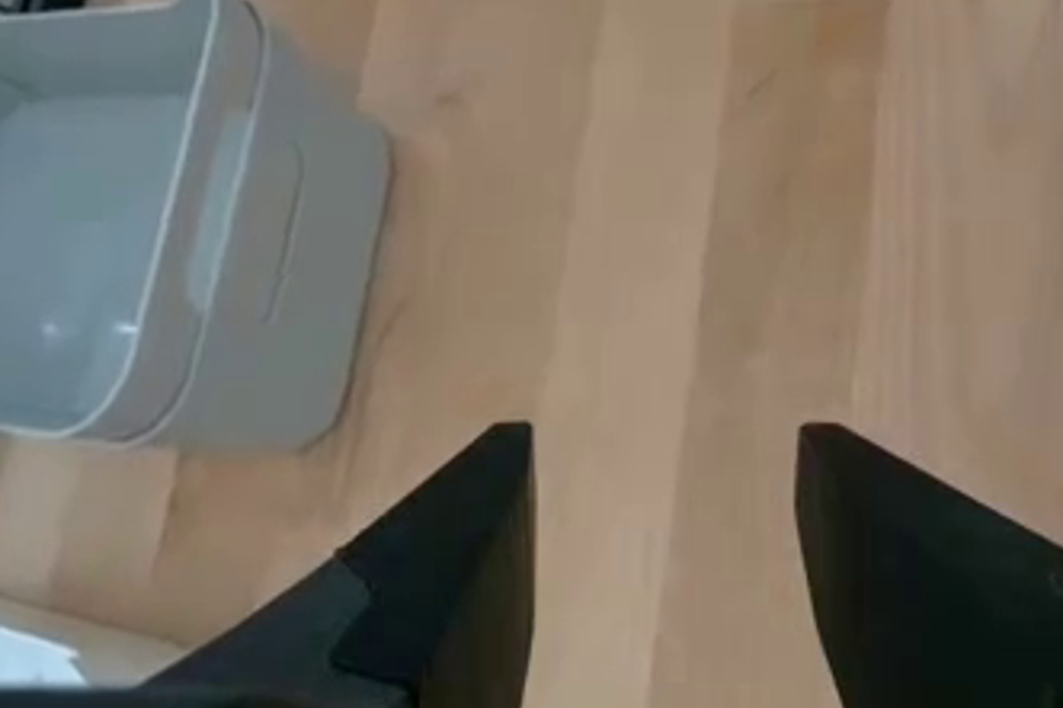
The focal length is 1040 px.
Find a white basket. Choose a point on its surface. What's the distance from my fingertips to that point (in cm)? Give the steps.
Where the fingertips would meet: at (668, 476), depth ≈ 11.0 cm
White basket: at (46, 241), depth ≈ 40.2 cm
Forward = object depth − fingertip depth = 40.2 − 11.0 = 29.2 cm
Right of the fingertips ≈ -21.5 cm
Down from the fingertips ≈ -4.0 cm
Distance = √(forward² + right² + down²) = √(29.2² + (-21.5)² + (-4.0)²) = 36.5 cm
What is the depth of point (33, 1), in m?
0.444
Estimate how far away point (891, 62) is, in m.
0.307
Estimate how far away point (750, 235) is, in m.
0.311
